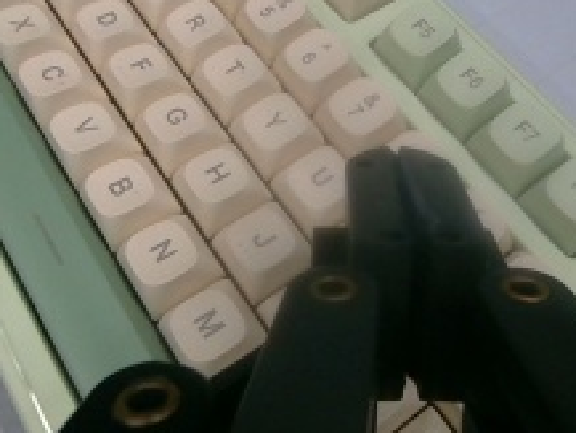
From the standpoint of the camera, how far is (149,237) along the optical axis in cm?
12.7

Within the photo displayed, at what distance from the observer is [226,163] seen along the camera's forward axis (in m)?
0.135

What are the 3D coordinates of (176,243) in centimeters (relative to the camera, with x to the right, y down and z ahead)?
(-2.3, 0.5, 12.7)

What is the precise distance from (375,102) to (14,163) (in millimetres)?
85

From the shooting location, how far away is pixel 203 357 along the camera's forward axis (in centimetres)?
11.6

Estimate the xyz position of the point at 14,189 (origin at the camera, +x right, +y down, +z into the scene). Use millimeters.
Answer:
(-60, -6, 134)

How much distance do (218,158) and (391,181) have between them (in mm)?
53

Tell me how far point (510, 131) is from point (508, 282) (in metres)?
0.071

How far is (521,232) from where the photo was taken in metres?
0.127

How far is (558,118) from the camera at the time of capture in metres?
0.139

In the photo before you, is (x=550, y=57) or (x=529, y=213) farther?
(x=550, y=57)

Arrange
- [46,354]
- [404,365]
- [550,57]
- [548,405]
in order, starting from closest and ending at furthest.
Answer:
[548,405] → [404,365] → [46,354] → [550,57]

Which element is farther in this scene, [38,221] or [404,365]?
[38,221]

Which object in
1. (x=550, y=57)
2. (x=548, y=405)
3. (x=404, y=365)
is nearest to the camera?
(x=548, y=405)

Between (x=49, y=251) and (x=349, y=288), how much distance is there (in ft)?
0.262

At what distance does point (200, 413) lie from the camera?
0.060m

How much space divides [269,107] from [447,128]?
0.045 m

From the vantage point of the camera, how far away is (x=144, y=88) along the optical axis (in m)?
0.144

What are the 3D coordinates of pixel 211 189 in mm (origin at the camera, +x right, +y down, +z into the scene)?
(-17, -6, 132)

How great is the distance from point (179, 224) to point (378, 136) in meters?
0.050

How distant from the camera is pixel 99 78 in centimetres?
15.4

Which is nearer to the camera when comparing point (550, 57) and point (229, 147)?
point (229, 147)

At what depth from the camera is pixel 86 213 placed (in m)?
0.136
